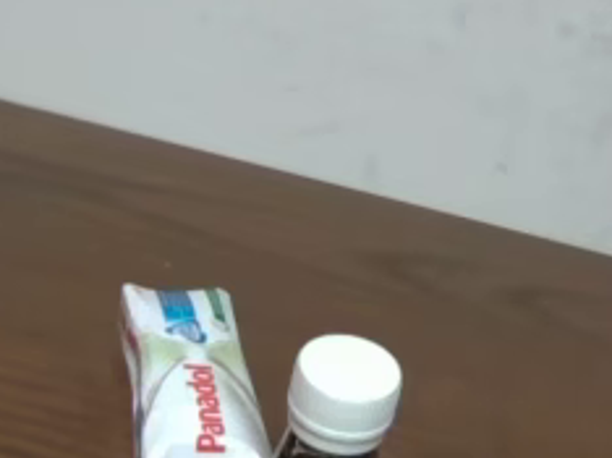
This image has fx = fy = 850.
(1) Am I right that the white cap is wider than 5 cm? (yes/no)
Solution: No
